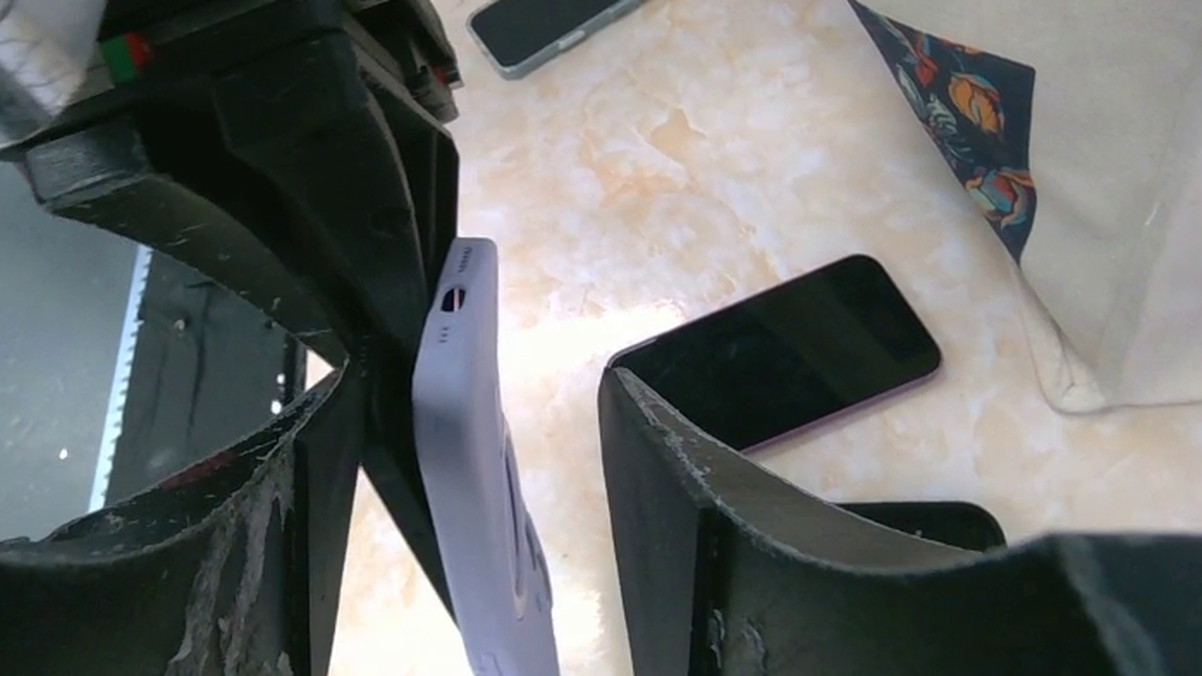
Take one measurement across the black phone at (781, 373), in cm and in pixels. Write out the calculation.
Actual span ~ 6.8 cm
Endpoints: (751, 298), (804, 427)
Apparent span = sqrt((804 - 751)**2 + (427 - 298)**2) = 139 px
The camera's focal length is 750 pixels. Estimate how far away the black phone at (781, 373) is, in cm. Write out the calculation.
Depth = focal length * actual span / apparent span = 750 * 6.8 / 139 = 36.7 cm
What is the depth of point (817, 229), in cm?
39.2
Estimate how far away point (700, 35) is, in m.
0.48
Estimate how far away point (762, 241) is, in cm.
39.9
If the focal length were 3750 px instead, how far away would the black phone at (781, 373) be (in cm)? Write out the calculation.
Depth = focal length * actual span / apparent span = 3750 * 6.8 / 139 = 183.5 cm
